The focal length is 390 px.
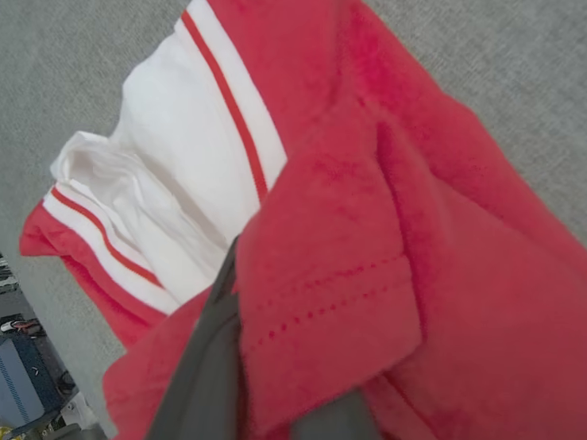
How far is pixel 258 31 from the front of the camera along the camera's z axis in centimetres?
13.0

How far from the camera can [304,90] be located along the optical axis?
127 millimetres

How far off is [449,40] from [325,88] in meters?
0.040

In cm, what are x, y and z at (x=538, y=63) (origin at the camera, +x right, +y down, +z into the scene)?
(7.0, -4.5, 11.8)

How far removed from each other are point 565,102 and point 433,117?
0.035 metres

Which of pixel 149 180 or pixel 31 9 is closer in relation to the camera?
pixel 149 180

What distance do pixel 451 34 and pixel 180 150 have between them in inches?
3.87

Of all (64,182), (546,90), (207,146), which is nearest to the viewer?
(546,90)

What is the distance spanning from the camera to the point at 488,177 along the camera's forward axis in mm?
120

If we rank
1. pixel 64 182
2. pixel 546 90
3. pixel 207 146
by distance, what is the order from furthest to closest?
pixel 64 182
pixel 207 146
pixel 546 90

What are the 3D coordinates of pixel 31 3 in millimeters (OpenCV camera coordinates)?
(-138, -115, 186)

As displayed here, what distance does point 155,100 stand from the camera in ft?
0.472

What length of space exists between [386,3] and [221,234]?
0.096 meters

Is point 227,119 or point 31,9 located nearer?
point 227,119

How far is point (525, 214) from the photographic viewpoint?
0.117 metres

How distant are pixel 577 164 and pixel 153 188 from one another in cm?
13.7

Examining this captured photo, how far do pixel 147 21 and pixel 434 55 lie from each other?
117 millimetres

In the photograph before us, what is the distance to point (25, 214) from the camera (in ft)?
0.656

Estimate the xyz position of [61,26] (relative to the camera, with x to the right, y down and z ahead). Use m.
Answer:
(-0.115, -0.097, 0.178)

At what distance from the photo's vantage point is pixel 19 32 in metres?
0.191

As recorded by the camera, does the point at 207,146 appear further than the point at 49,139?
No

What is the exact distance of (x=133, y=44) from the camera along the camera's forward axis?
163 millimetres

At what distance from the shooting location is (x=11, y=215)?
205 mm
